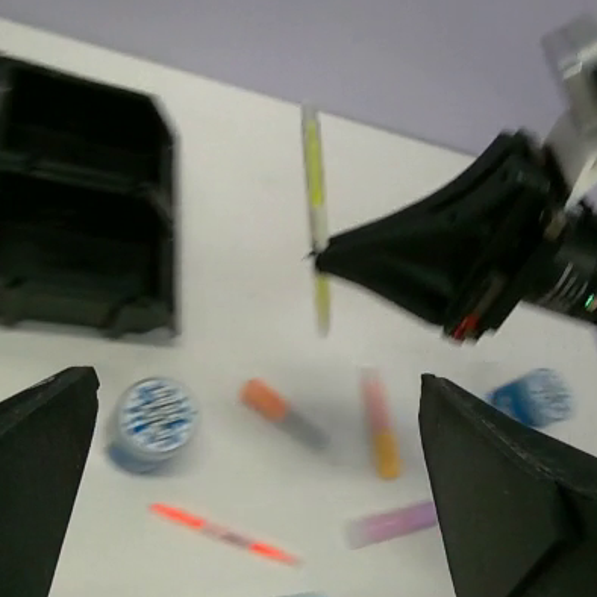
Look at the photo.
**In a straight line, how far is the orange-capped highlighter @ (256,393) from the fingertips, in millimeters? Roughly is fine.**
About 432 mm.

